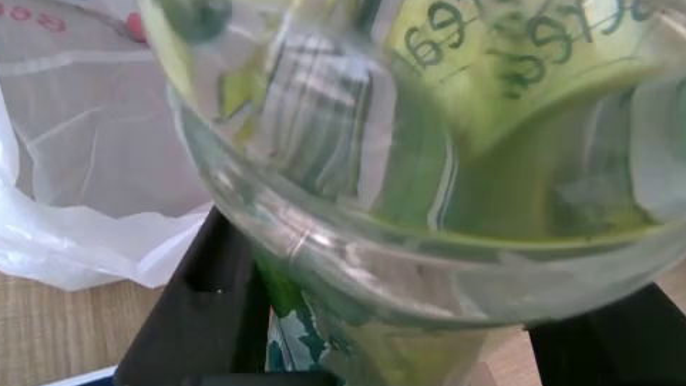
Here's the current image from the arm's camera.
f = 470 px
Looking at this photo, what's the depth of pixel (32, 237)?

17.3 cm

From this vantage point, how far off is pixel (145, 299)?

24.4 cm

What is the true 3D distance from pixel (145, 299) to pixel (158, 161)?

9.9 cm

Estimate the distance between the camera and pixel (33, 338).

20.2 cm

Estimate the real-world distance between pixel (141, 237) and pixel (34, 259).

4.3 cm

Please report how much more distance separates the camera from pixel (158, 161) than from pixel (34, 259).

11.0 cm

Find the distance between pixel (141, 237) and the camera.

20.1 cm

